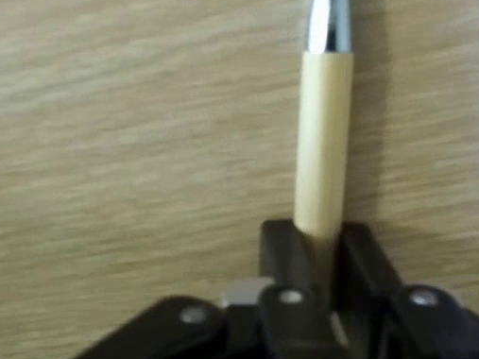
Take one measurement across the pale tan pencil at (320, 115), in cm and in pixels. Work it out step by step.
Actual span ≈ 1.1 cm
Edges: (298, 114), (350, 118)
Span in pixels = √((350 − 298)² + (118 − 114)²) = 52 px
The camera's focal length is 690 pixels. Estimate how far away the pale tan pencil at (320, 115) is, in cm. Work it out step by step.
Depth = focal length × actual span ÷ span in pixels = 690 × 1.1 ÷ 52 = 14.6 cm
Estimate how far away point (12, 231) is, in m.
0.170
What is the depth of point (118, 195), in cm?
16.7
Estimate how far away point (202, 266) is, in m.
0.172
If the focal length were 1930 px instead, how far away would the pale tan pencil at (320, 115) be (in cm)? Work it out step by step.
Depth = focal length × actual span ÷ span in pixels = 1930 × 1.1 ÷ 52 = 40.8 cm
